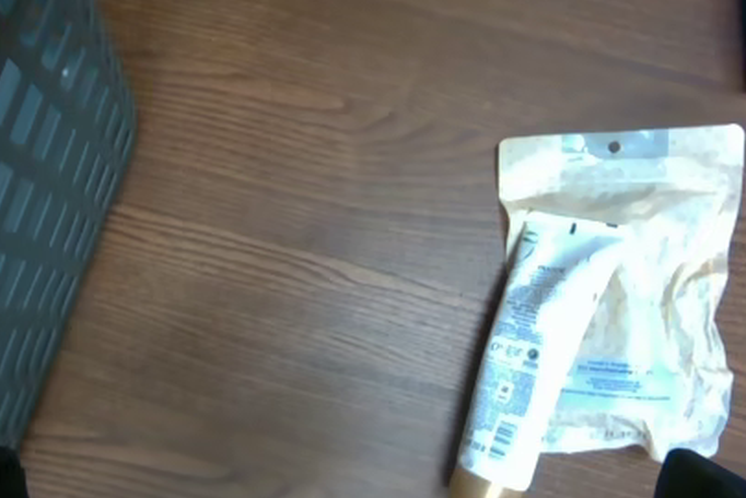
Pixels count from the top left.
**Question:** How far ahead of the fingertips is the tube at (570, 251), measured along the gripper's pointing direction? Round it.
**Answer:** 31 cm

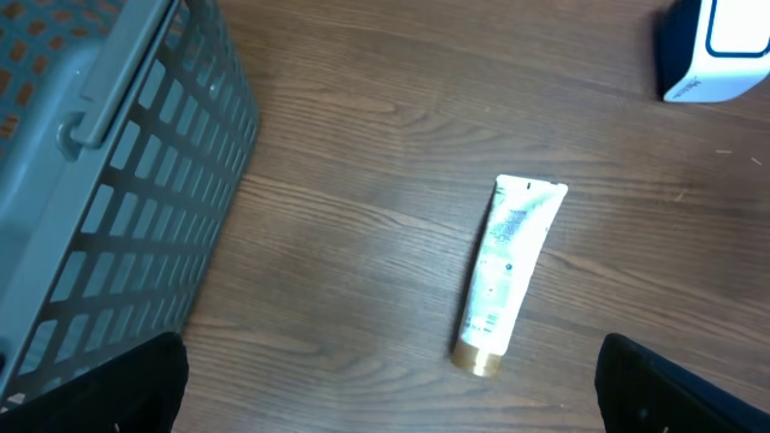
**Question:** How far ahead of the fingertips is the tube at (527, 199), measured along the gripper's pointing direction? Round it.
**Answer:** 32 cm

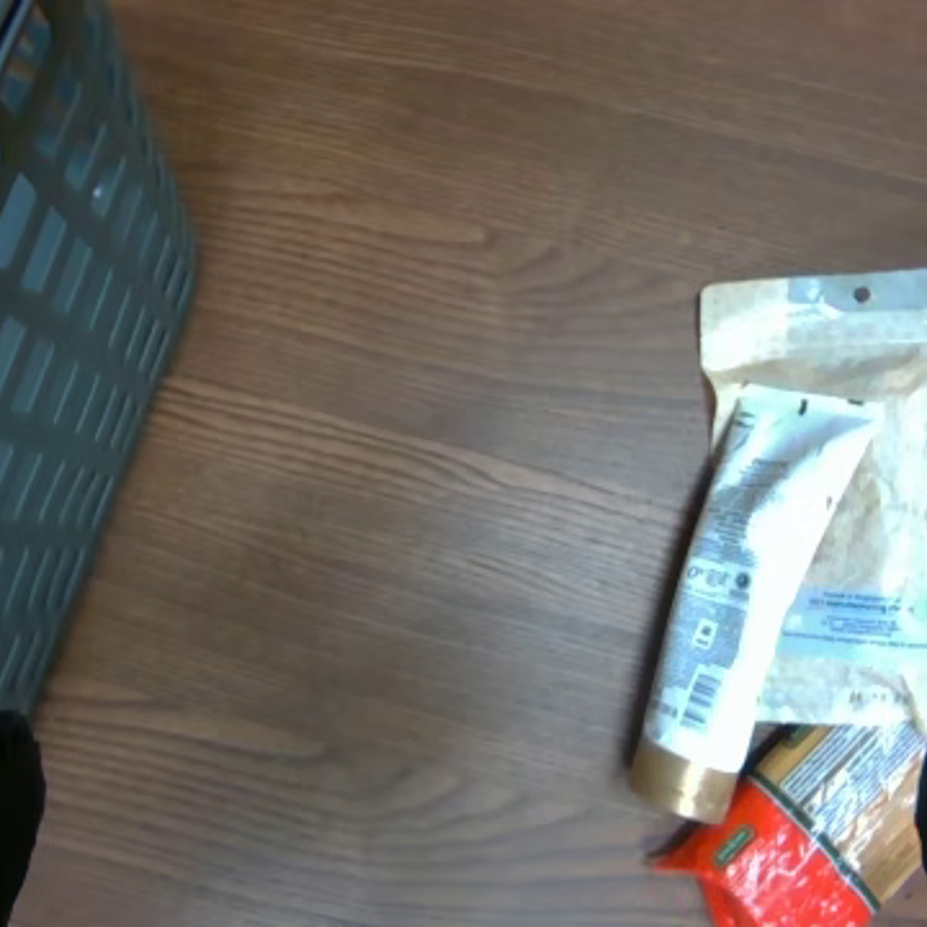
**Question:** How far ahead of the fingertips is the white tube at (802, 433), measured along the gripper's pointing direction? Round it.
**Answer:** 30 cm

